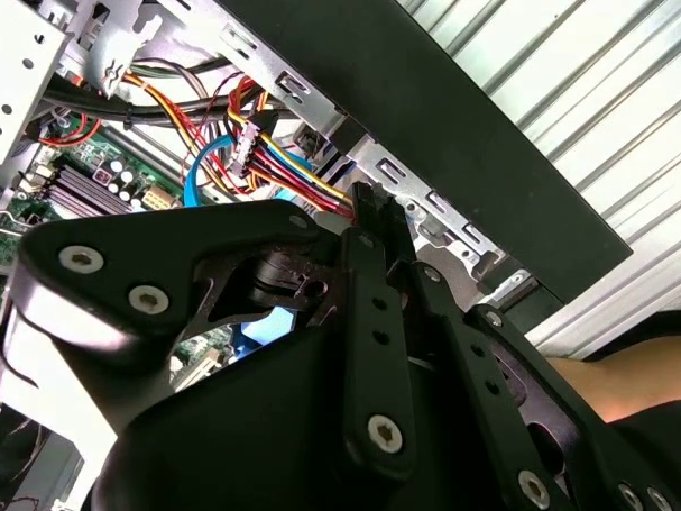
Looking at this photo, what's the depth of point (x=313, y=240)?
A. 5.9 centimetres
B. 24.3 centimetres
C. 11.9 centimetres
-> C
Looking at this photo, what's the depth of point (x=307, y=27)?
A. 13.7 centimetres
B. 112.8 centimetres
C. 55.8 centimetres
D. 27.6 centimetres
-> A
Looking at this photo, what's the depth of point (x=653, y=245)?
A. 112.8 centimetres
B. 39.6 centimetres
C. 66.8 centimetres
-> B
